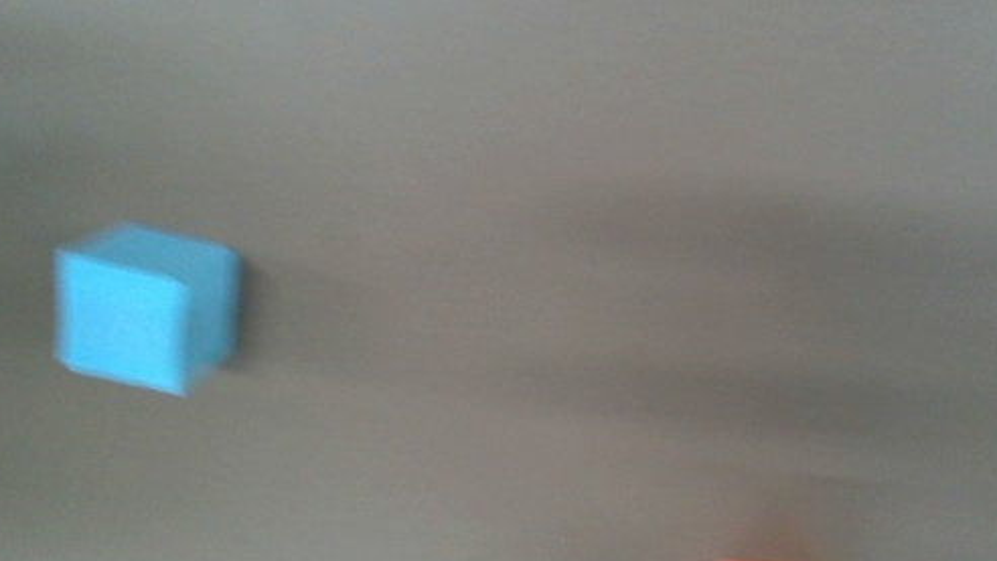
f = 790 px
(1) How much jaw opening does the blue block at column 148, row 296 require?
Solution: 8.9 cm
